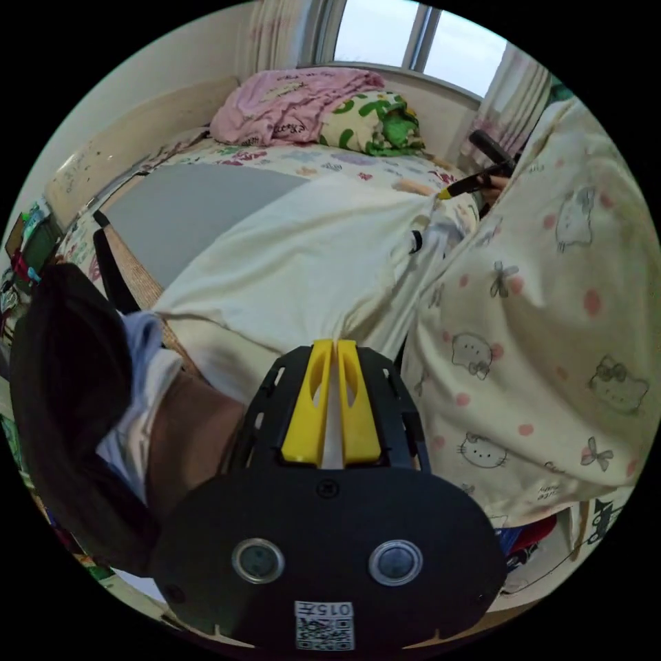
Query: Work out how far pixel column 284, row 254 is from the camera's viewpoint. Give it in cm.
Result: About 37.6 cm from the camera.
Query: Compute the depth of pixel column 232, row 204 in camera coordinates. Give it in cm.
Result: Approximately 44.4 cm.
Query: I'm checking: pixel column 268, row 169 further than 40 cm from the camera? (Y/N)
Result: Y
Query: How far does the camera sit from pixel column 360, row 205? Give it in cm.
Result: Its depth is about 48.3 cm.
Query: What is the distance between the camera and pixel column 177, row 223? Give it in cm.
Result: It's roughly 40.7 cm from the lens.
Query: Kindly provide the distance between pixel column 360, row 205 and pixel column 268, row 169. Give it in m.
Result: Around 0.456 m.
